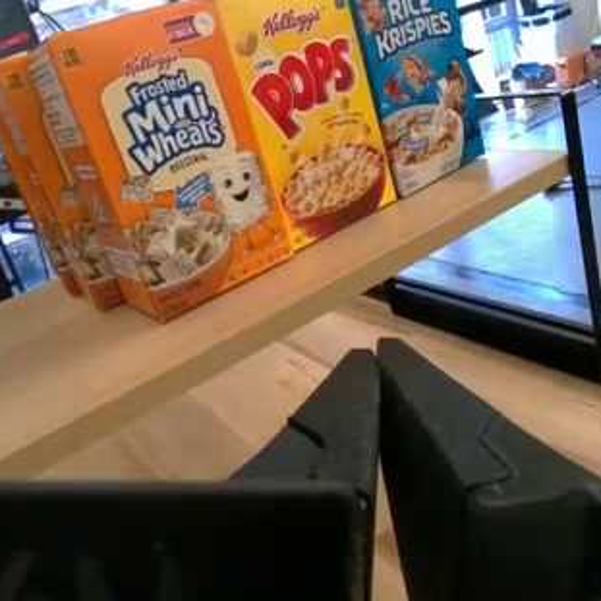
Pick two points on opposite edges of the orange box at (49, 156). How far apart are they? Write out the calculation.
Actual size ≈ 12.1 cm
Endpoints: (5, 58), (116, 305)
Size in the image = √((116 − 5)² + (305 − 58)²) = 271 px
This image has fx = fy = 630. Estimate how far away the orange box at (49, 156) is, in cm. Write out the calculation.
Distance = focal length × actual size ÷ size in the image = 630 × 12.1 ÷ 271 = 28.1 cm
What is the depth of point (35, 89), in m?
0.27
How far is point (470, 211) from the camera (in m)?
0.30
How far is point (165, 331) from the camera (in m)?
0.26
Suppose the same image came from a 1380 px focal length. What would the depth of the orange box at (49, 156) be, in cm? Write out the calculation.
Distance = focal length × actual size ÷ size in the image = 1380 × 12.1 ÷ 271 = 61.6 cm
